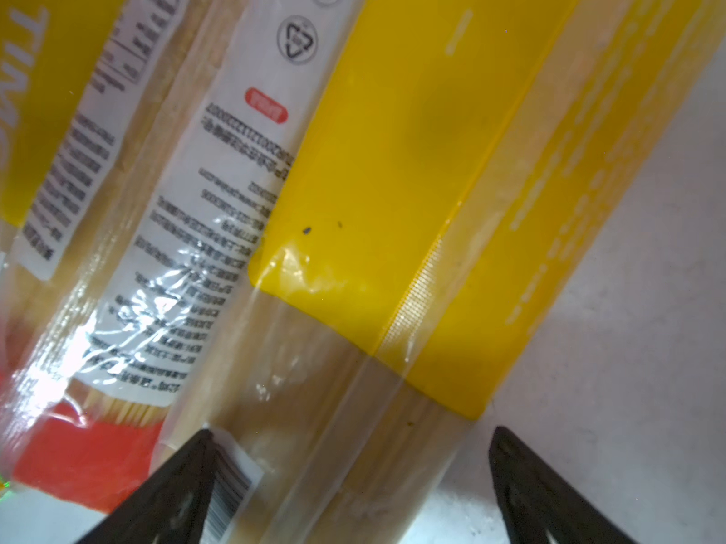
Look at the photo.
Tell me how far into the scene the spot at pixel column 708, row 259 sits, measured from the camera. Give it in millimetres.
87 mm.
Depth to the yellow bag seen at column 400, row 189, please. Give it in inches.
2.9 in.
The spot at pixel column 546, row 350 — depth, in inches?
3.8 in.
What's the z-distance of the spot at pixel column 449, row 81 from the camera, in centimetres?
7.2 cm.
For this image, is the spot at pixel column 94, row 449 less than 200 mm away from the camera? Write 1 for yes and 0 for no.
1
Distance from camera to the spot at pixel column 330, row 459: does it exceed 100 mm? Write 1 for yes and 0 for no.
0
